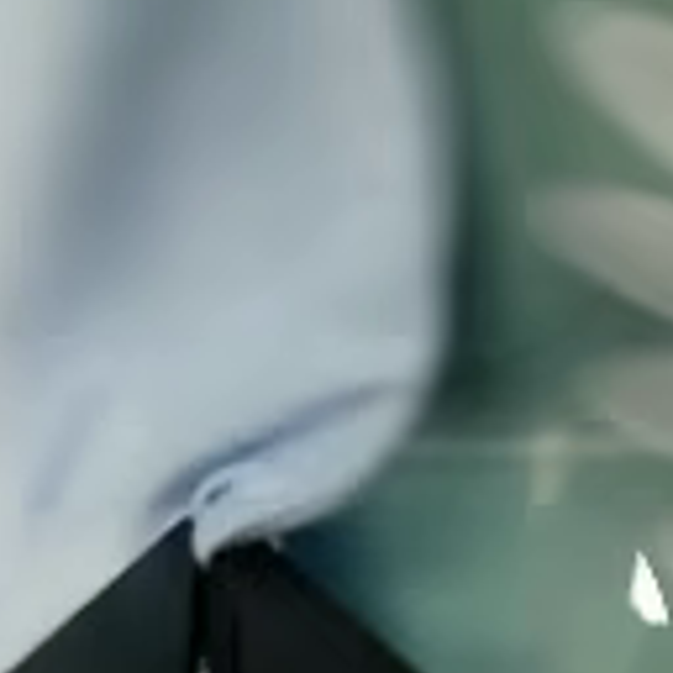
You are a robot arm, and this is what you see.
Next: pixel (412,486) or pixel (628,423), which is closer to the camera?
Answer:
pixel (628,423)
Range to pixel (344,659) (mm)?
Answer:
140 mm
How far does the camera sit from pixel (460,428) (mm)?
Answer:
160 mm
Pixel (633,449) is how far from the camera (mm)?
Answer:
146 mm
